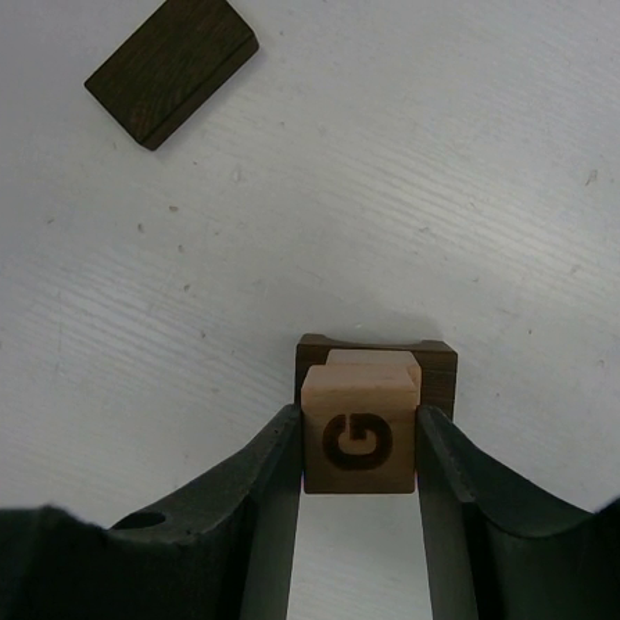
For this frame, decide whether the end effector is aligned with the dark brown block at 194,42 to within 40 millimetres.
no
what sideways move puts the gripper in line with the numbered tan cube at 358,408? A rough figure will do. Say it as you would aloud.
one millimetre left
How much more must the gripper move forward for its fingers to be level with the dark brown block at 194,42? A rough figure will do. Say it as you would aloud.
one hundred nineteen millimetres
